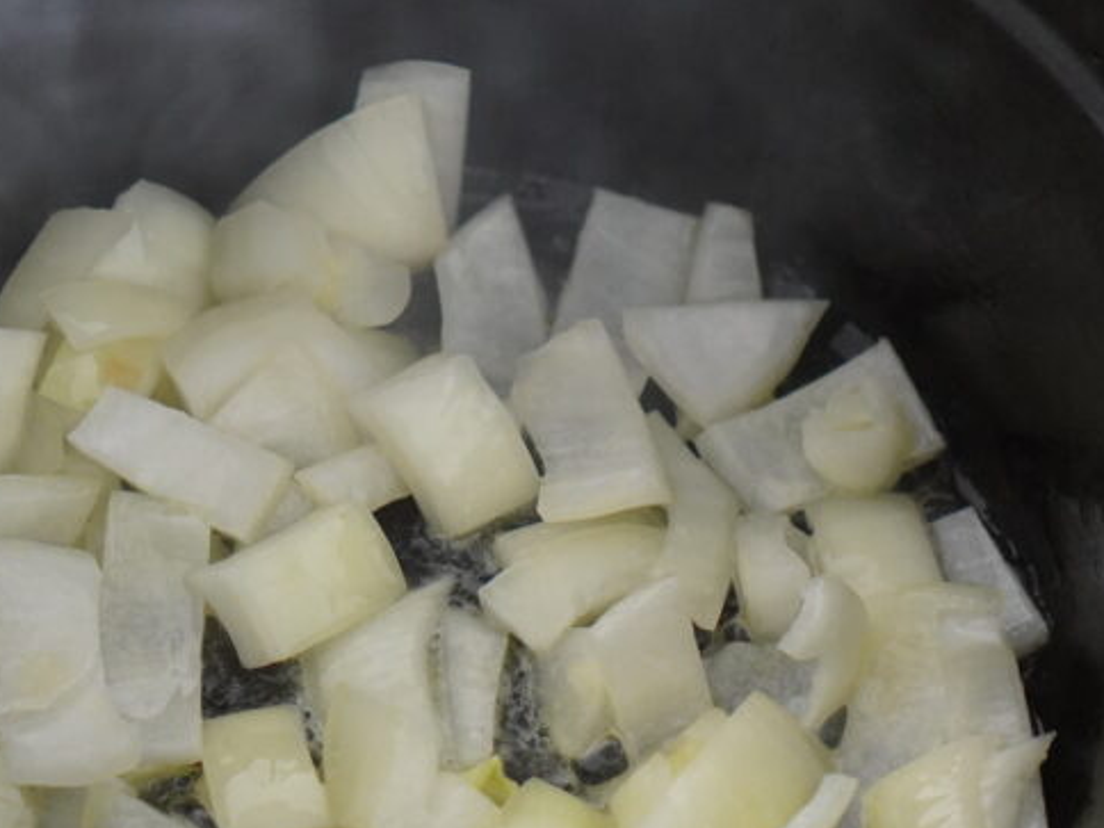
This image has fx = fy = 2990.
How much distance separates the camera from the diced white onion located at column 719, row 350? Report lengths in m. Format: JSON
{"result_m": 0.558}
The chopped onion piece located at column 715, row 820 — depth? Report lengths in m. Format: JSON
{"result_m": 0.484}
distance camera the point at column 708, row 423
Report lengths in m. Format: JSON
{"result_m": 0.557}
